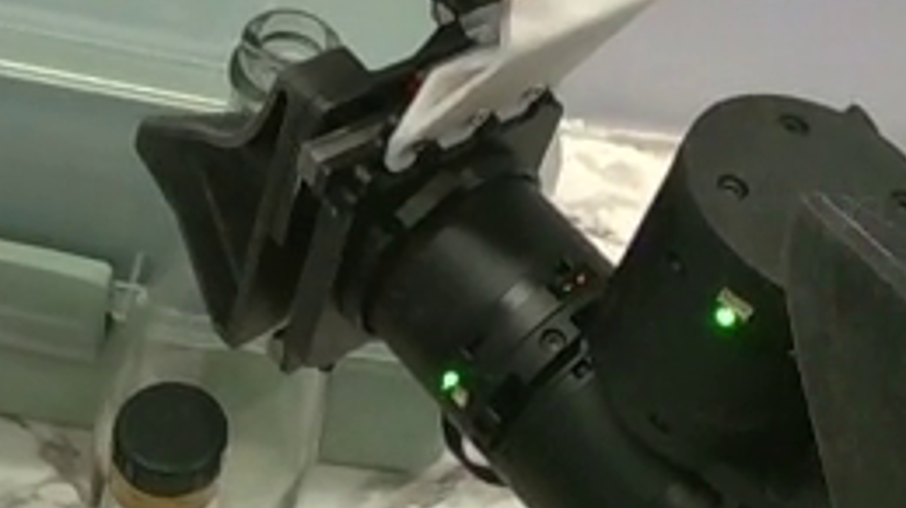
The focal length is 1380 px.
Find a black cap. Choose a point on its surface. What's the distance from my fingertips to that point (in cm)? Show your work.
Where the fingertips would meet: pixel (379, 227), depth ~ 14.9 cm
Black cap: pixel (169, 439), depth ~ 33.6 cm
Forward = object depth - fingertip depth = 33.6 - 14.9 = 18.7 cm
Right of the fingertips ~ -6.0 cm
Down from the fingertips ~ 7.6 cm
Straight-line distance = sqrt(forward**2 + right**2 + down**2) = sqrt(18.7**2 + (-6.0)**2 + 7.6**2) = 21.1 cm
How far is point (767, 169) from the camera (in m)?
0.27
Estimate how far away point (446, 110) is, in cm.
32.2
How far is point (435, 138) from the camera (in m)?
0.33
